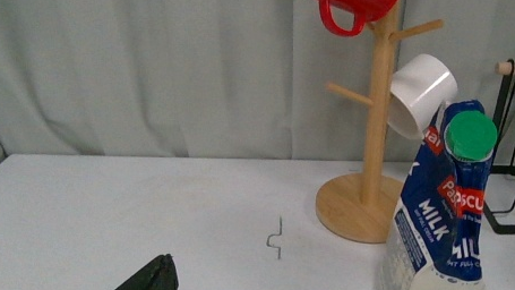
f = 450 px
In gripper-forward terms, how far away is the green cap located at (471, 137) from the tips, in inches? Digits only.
6.8
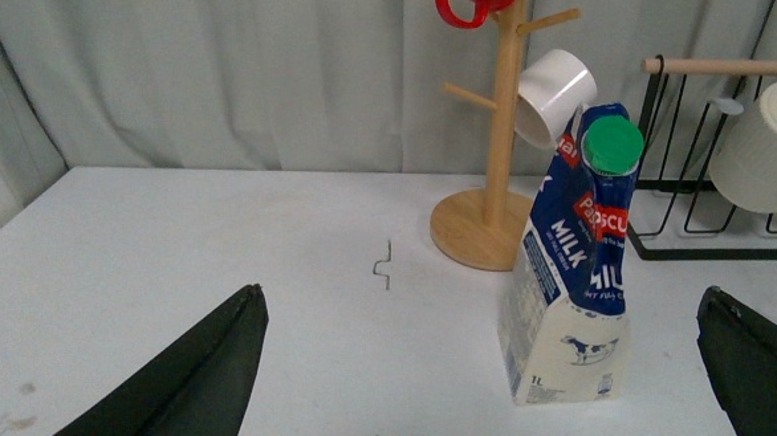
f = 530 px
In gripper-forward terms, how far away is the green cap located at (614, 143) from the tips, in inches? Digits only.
6.9
